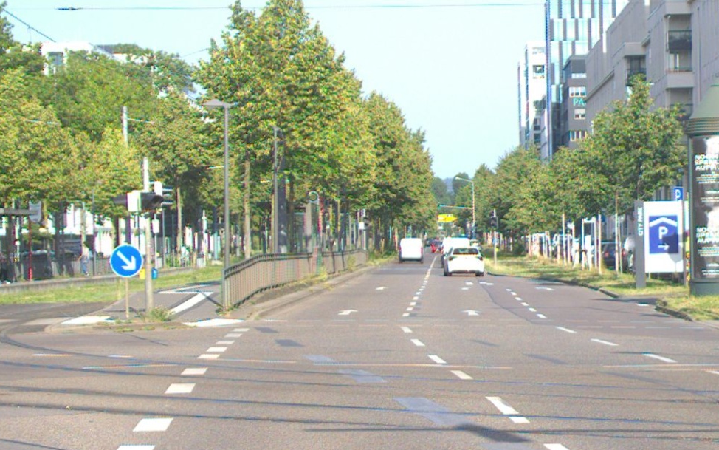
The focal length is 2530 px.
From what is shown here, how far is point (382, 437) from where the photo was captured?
1862cm

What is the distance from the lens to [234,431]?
19.5m

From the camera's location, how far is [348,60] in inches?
3027

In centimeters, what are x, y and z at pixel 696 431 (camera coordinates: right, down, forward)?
(257, 156, 1919)

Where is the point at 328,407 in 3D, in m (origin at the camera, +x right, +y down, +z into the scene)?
(-0.27, 1.59, 22.21)

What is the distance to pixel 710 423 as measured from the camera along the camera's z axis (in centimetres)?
1998

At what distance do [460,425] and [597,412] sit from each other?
1.86m

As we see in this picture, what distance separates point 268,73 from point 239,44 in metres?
1.30

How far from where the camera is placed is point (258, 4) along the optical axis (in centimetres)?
6749

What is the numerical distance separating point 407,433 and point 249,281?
35.1 meters

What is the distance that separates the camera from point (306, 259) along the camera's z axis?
240 feet

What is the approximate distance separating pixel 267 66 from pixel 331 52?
1054 cm

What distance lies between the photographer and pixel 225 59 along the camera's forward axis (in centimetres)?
6755

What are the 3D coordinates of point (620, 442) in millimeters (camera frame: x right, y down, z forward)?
(1842, 1526, 17771)

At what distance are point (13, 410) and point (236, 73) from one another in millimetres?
44180

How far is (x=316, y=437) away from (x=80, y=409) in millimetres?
4384

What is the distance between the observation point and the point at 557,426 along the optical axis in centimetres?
1952

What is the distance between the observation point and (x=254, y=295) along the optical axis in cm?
5431
